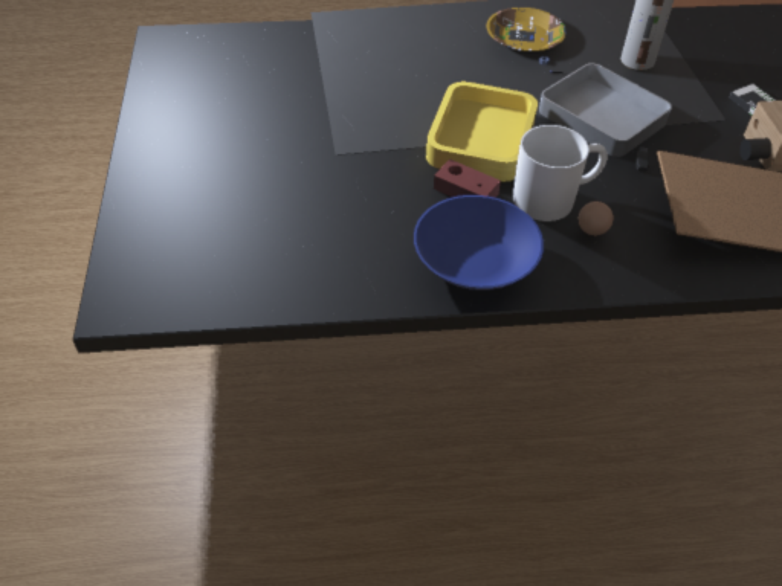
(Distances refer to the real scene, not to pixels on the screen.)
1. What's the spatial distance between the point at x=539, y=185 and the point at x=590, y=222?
7.8 cm
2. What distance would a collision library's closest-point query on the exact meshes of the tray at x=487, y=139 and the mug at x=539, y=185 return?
1.3 cm
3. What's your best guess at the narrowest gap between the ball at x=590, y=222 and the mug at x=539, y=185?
1.8 cm
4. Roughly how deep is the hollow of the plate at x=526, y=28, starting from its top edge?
1.4 cm
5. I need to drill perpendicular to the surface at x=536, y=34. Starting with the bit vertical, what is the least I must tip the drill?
1 deg
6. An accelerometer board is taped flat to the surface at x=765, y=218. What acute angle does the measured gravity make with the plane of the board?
81 deg
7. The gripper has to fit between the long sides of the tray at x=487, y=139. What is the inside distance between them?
11.5 cm
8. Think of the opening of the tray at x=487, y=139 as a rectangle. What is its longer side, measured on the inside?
14.6 cm
